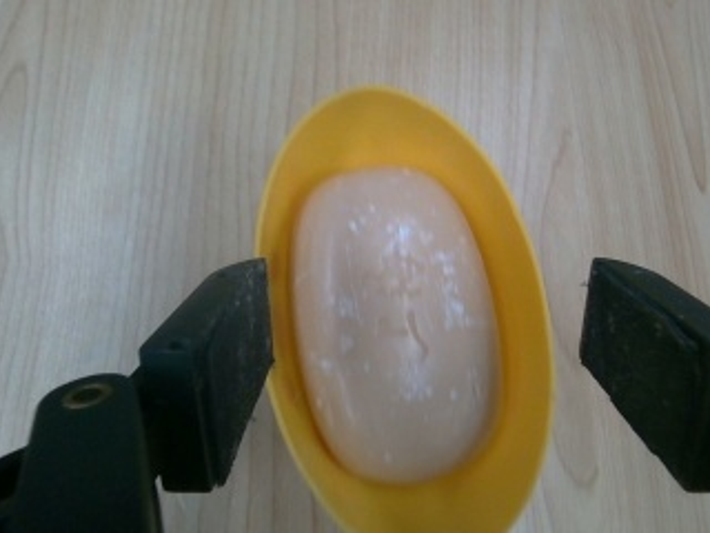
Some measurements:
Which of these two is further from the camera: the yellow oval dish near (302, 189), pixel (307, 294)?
the yellow oval dish near (302, 189)
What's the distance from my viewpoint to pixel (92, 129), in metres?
roughly 0.198 m
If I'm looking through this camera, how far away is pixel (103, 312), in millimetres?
roughly 180 mm
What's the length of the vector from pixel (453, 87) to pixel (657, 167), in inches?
roughly 3.7 in
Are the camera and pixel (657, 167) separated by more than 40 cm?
no
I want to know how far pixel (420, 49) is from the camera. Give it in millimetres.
roughly 209 mm
